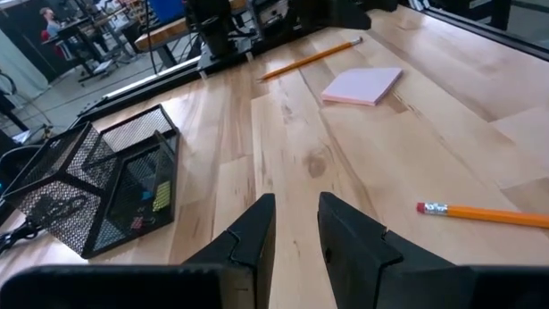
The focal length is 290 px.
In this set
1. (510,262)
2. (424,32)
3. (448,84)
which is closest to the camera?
(510,262)

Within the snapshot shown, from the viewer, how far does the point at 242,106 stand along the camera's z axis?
45.8cm

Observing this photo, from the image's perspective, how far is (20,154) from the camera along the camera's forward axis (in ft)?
1.784

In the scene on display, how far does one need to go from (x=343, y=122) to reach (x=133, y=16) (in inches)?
219.85

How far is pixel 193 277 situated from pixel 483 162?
26.6 cm

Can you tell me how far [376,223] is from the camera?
0.079 metres

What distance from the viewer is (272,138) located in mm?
359

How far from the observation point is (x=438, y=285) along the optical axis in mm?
42

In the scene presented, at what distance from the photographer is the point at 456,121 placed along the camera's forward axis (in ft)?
0.897

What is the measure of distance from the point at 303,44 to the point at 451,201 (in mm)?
446

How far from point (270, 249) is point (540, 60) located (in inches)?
14.74

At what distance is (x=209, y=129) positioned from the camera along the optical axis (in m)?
0.435

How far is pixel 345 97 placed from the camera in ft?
1.177

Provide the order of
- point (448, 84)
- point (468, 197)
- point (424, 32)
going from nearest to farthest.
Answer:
point (468, 197) < point (448, 84) < point (424, 32)

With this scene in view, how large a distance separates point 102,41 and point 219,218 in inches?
215.52

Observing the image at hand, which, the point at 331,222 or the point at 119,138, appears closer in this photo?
the point at 331,222

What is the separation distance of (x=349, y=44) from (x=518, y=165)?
0.336 metres

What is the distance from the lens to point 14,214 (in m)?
0.449

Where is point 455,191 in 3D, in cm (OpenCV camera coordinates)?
(14.0, 2.9, 22.1)

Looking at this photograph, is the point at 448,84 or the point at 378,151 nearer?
the point at 378,151

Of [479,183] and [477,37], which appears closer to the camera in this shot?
[479,183]

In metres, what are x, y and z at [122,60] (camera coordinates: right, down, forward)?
(-2.523, -1.565, 4.798)

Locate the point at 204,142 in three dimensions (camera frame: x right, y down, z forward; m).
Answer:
(-0.099, -0.017, 0.411)
